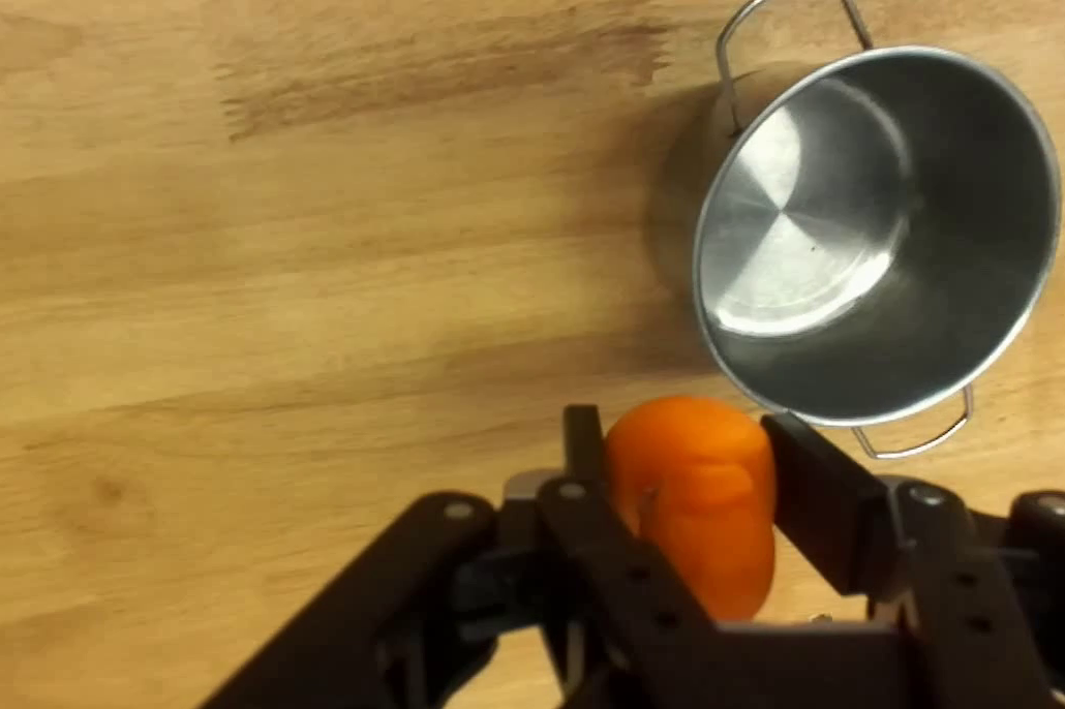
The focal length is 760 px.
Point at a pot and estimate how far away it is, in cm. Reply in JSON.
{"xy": [857, 205], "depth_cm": 25.1}
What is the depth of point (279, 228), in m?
0.24
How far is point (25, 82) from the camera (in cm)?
22.2
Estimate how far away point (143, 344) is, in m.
0.25
